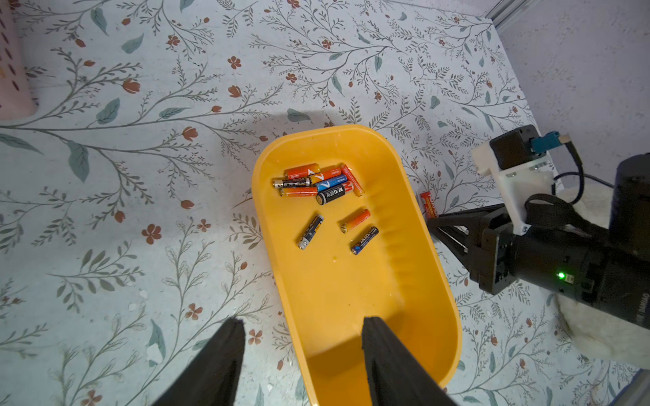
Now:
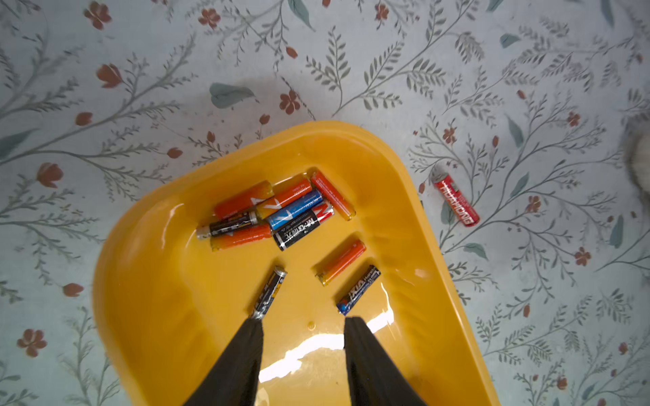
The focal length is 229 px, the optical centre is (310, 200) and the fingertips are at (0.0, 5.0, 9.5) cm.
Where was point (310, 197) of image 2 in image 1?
[340, 177]
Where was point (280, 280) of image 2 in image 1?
[320, 221]
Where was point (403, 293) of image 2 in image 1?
[392, 247]
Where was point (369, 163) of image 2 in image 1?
[377, 156]
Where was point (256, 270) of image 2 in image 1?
[304, 215]
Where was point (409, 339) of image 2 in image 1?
[396, 281]
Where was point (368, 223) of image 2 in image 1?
[372, 199]
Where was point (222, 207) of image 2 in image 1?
[290, 172]
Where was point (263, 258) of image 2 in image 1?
[309, 209]
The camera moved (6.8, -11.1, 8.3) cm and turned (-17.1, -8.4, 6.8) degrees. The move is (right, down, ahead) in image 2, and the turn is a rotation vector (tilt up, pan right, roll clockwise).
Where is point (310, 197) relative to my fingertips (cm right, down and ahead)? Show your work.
In image 1: (340, 177)
Lens distortion: small
Corrected for the turn = (340, 177) rotated by (17.1, 8.4, -6.8) degrees = (372, 96)
Disparity in y = 96 - 197 = -101 px
Pixels from centre = 96 - 200 = -104 px
Depth = (focal length * move down - pixels from centre * move ahead) / disparity = (229 * (-11.1) - (-104) * 8.3) / (-101) = (-2541.9 - (-863.2)) / (-101) = -1678.7 / (-101) = 16.6 cm
Right of the camera = (x - centre x) * depth / focal length = (310 - 310) * 16.6 / 229 = 0.0 cm
Down from the camera = (y - centre y) * depth / focal length = (197 - 200) * 16.6 / 229 = -0.2 cm
From the fingertips = (right, down, depth) - fingertips = (0.0, -0.2, 16.6) - (0.0, 5.0, 9.5) = (0.0, -5.2, 7.1) cm
Would the fingertips close on that exact spot? no
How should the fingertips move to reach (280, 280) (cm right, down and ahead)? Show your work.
In image 1: (320, 221)
Lens distortion: small
Corrected for the turn = (320, 221) rotated by (17.1, 8.4, -6.8) degrees = (353, 148)
Disparity in y = 148 - 280 = -132 px
Pixels from centre = 148 - 200 = -52 px
Depth = (focal length * move down - pixels from centre * move ahead) / disparity = (229 * (-11.1) - (-52) * 8.3) / (-132) = (-2541.9 - (-431.6)) / (-132) = -2110.3 / (-132) = 16.0 cm
Right of the camera ~ -2.1 cm
Down from the camera ~ 5.2 cm
From the fingertips = (right, down, depth) - fingertips = (-2.1, 5.2, 16.0) - (0.0, 5.0, 9.5) = (-2.1, 0.2, 6.5) cm
Would the fingertips close on that exact spot? no
